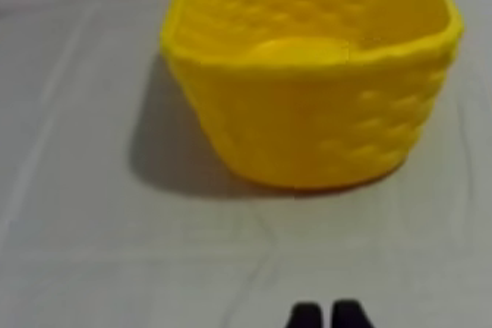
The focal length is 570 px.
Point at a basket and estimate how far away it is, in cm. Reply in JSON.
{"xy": [309, 87], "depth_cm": 31.8}
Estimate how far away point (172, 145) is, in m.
0.443
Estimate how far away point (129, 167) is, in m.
0.426
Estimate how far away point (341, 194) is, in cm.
40.4
